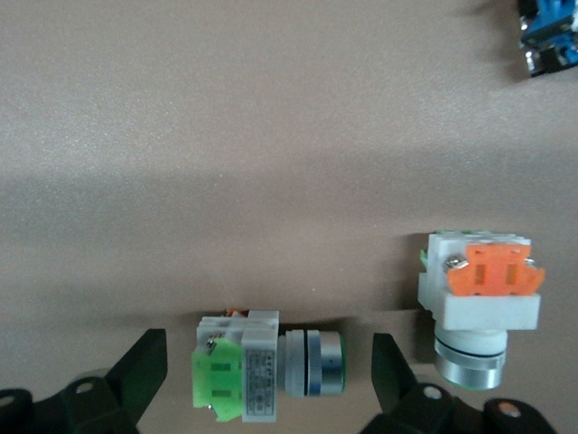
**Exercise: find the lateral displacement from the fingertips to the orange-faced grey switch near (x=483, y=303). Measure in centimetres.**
right 8.3

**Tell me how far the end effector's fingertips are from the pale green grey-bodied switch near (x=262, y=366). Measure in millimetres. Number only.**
28

